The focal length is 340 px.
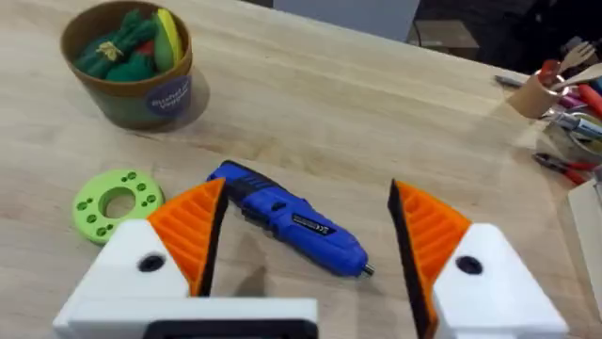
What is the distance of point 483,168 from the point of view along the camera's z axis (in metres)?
0.556

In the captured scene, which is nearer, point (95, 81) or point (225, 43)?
point (95, 81)

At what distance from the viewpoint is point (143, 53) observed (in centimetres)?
37.0

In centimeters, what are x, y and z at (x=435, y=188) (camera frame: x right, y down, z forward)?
(19.9, 3.7, 52.3)

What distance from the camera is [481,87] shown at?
0.602m

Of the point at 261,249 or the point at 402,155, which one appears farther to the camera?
the point at 402,155

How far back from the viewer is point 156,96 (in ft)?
1.221

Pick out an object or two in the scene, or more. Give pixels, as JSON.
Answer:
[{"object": "screwdriver", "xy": [293, 221]}]

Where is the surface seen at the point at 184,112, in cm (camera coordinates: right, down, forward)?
(-16.1, -7.0, 46.0)

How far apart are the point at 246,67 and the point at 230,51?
1.31 inches

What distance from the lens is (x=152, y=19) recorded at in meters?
0.372

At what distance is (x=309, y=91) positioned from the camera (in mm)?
516

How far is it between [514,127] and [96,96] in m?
0.628

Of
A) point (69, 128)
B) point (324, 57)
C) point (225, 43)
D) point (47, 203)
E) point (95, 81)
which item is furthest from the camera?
point (324, 57)

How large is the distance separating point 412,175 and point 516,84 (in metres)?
0.284

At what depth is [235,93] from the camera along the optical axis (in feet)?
1.596

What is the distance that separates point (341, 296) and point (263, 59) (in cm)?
34.9

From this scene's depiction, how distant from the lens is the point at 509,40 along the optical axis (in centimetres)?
191.8
